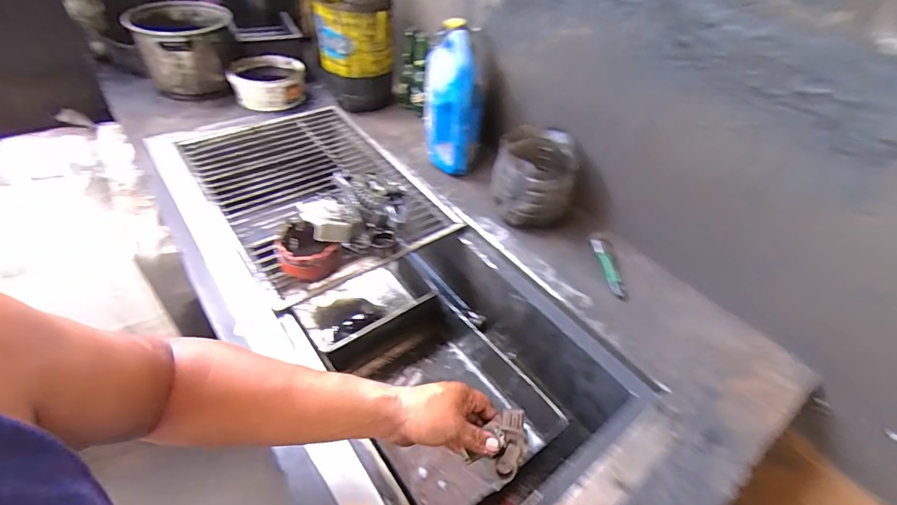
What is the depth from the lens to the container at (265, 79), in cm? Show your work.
Edges: (225, 76), (305, 76)
Actual span across the view ≈ 22.7 cm
Span in pixels = 305 - 225 = 80 px
Focal length ≈ 430 px
Distance from the camera = focal length * actual span / span in pixels = 430 * 22.7 / 80 = 122.0 cm
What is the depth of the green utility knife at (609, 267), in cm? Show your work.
Edges: (596, 234), (624, 299)
Actual span across the view ≈ 13.7 cm
Span in pixels = sqrt((624 - 596)^2 + (299 - 234)^2) = 71 px
Distance from the camera = focal length * actual span / span in pixels = 430 * 13.7 / 71 = 83.0 cm
